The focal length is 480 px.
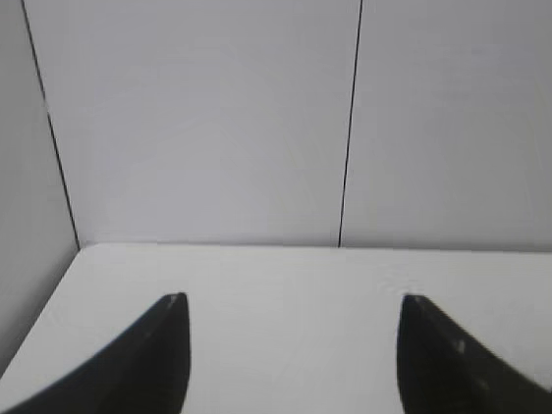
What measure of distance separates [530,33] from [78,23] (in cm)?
47.6

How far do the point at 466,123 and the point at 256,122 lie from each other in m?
0.244

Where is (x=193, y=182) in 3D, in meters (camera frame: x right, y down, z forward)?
(-0.101, -0.030, 0.597)

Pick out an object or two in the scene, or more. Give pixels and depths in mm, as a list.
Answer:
- side wall [8,228]: 490 mm

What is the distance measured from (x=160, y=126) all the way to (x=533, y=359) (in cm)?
45.6

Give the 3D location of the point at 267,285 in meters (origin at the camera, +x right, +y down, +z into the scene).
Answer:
(-0.009, 0.088, 0.540)

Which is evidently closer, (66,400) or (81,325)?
(66,400)

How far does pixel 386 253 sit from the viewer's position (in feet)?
1.928

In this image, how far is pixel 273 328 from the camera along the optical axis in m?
0.485

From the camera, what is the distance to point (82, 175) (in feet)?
1.946

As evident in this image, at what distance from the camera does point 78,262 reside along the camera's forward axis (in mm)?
584

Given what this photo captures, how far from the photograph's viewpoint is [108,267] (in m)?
0.576

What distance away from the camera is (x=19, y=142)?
50.4 cm

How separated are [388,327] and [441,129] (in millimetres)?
241

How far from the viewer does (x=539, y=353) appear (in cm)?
45.9

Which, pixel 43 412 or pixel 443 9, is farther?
pixel 443 9

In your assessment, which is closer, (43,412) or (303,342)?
(43,412)

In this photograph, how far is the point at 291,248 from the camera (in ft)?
1.959
